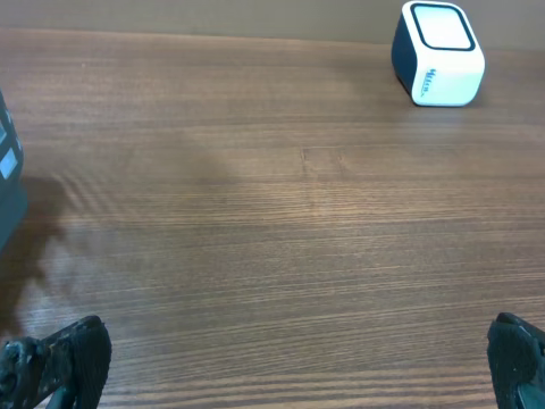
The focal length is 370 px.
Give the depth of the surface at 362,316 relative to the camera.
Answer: Around 246 mm.
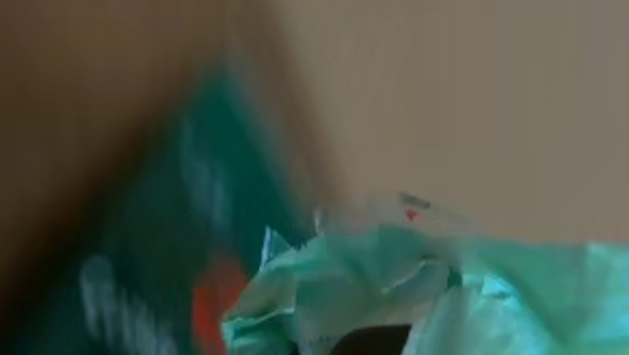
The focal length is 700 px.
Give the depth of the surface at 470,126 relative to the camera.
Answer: Around 361 mm.
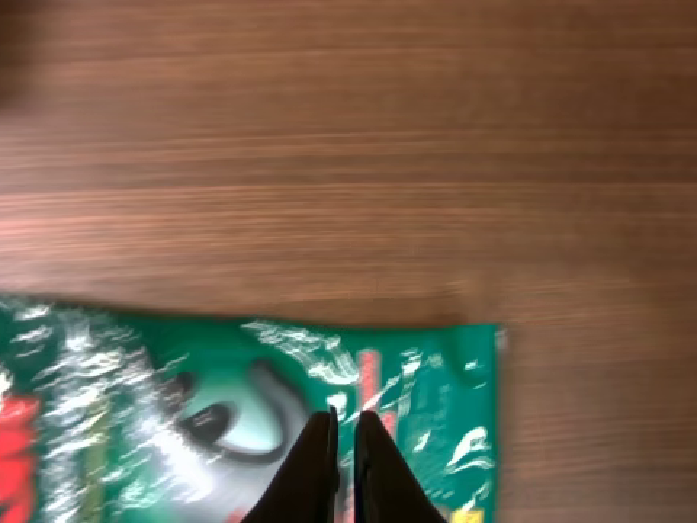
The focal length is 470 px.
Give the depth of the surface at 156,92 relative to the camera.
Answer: Around 236 mm.
